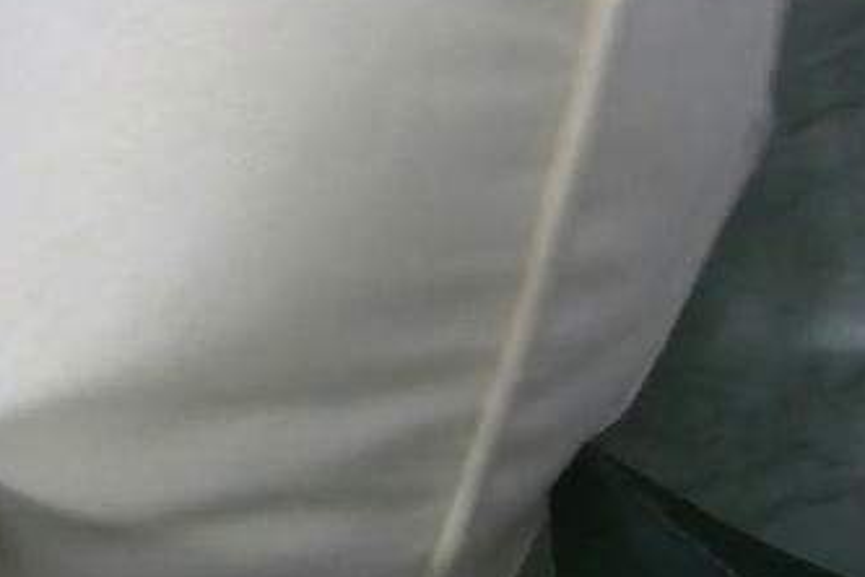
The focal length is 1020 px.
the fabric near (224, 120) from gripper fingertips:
0.061 m
